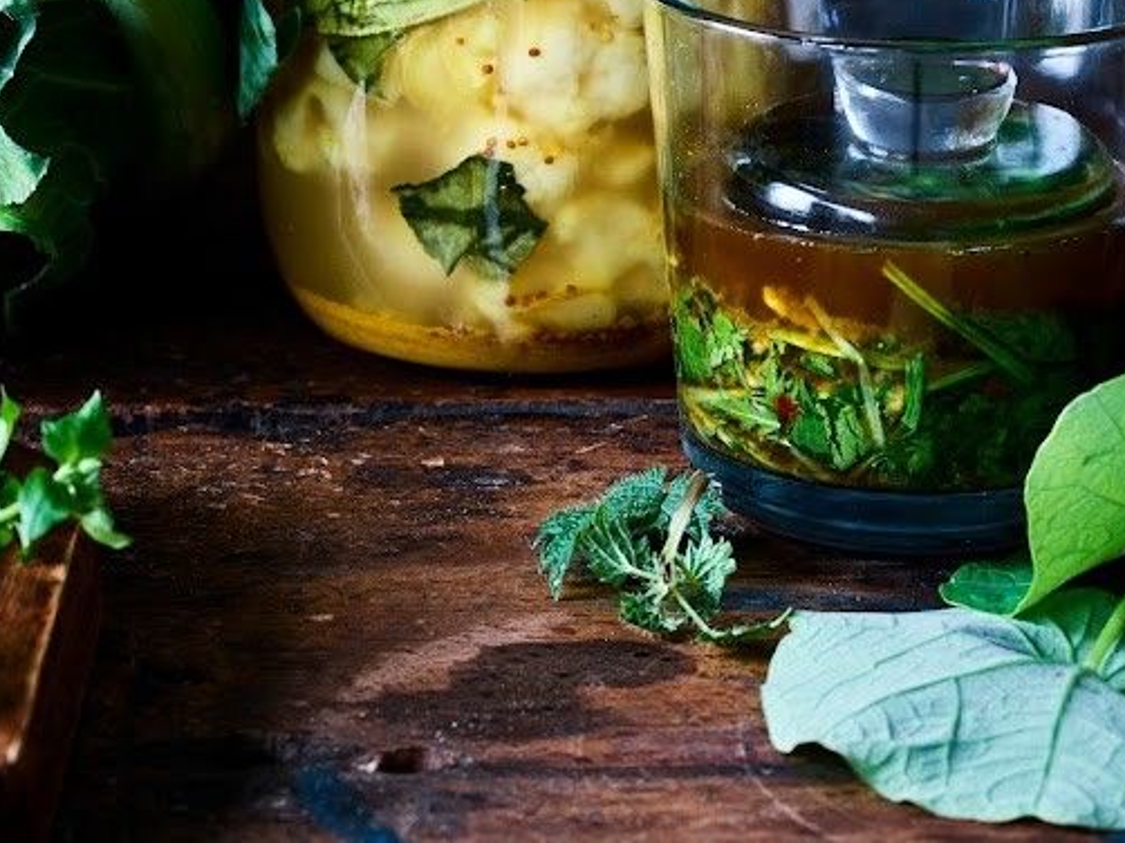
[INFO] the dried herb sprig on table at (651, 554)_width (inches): 1.2
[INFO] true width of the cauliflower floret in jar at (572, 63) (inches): 1.3
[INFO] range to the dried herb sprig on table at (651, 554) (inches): 28.3
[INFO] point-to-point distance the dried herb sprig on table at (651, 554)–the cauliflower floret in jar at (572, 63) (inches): 4.3
